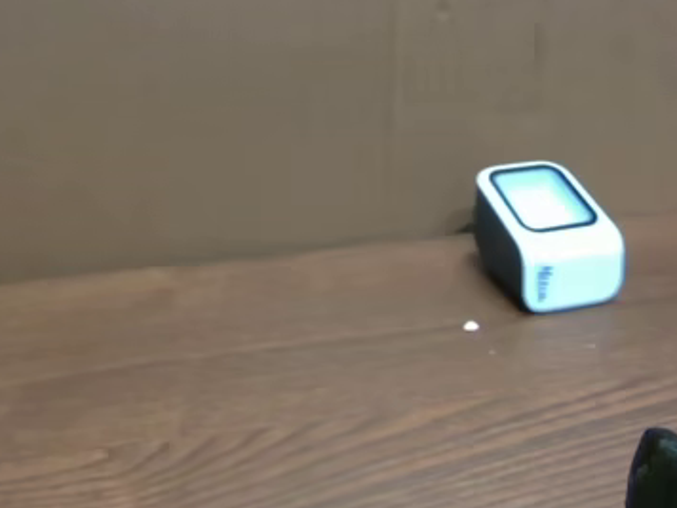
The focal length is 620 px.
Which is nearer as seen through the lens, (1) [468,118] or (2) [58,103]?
(2) [58,103]

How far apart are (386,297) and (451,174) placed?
166 millimetres

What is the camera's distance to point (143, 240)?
615 mm

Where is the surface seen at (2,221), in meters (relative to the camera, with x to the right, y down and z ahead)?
(-0.330, -0.032, 0.583)

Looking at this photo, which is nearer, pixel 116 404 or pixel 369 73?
pixel 116 404

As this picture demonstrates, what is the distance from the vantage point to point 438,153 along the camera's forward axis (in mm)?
629

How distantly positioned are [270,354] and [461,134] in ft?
0.985

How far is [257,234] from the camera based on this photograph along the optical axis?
0.634 m

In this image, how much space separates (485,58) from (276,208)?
0.248 m

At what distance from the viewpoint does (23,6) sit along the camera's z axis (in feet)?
1.655

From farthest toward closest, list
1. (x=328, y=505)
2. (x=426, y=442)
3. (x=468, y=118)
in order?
(x=468, y=118) > (x=426, y=442) > (x=328, y=505)

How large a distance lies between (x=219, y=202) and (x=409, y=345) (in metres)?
0.247

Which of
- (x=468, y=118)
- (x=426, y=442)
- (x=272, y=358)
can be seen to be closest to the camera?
(x=426, y=442)

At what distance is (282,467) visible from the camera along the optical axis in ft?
1.235

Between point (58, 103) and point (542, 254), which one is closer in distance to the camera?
point (542, 254)

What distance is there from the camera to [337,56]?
0.570 metres

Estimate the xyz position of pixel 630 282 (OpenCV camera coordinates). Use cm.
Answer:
(25.9, 2.5, 56.8)

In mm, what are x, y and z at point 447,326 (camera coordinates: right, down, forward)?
(88, 59, 511)

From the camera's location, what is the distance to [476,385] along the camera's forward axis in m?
0.443

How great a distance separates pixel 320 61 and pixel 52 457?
1.299 ft

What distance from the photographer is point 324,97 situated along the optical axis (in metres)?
0.585

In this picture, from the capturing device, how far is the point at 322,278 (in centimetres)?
58.5

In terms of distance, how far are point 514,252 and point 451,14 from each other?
228 mm
